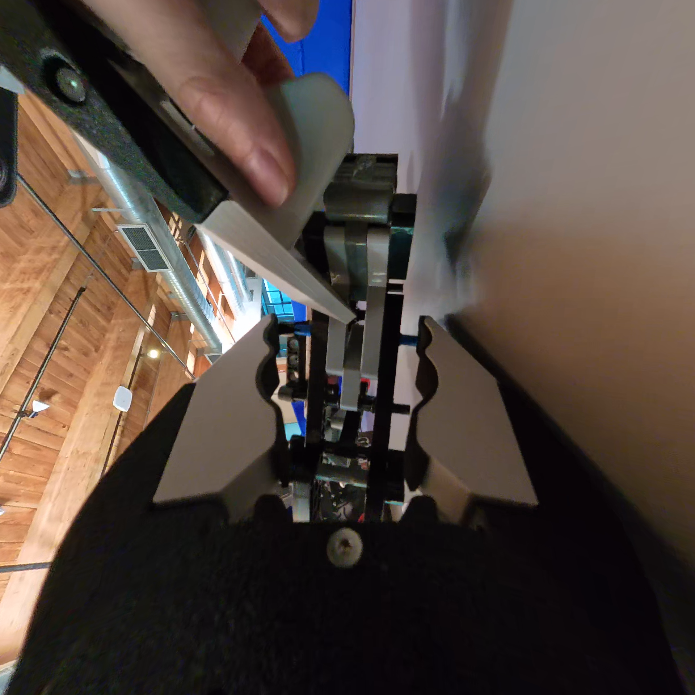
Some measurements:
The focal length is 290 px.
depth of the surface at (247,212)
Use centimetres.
9.0cm
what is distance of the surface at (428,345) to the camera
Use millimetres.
116mm
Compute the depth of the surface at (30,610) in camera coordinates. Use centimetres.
232.6cm
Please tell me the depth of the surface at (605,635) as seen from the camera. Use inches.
1.7in
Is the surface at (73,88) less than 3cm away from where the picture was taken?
no
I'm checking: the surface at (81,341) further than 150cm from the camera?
yes
